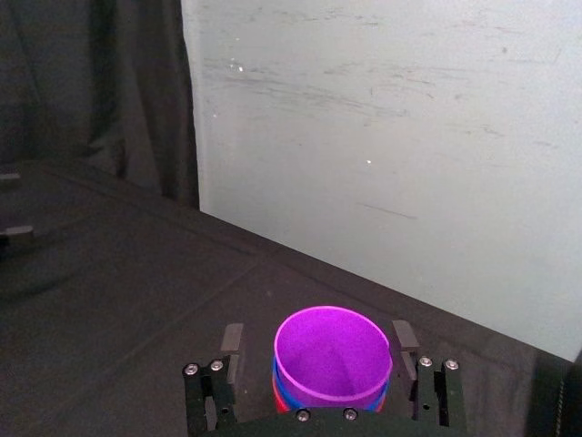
Q: Length of the straight line joining the purple cup @ (333, 356) and the spot at pixel (346, 166)?
[A] 522 millimeters
[B] 268 millimeters
A: A
Q: Find the depth of the purple cup @ (333, 356).
[A] 958 millimeters
[B] 482 millimeters
[C] 243 millimeters
[D] 1902 millimeters
A: C
Q: How far away from the viewer does the spot at pixel (12, 96) sit?
[A] 328 millimeters
[B] 666 millimeters
[C] 1352 millimeters
A: B
Q: Does the spot at pixel (127, 381) sit beyond the 100 millimeters mark from the camera?
[A] No
[B] Yes
A: B
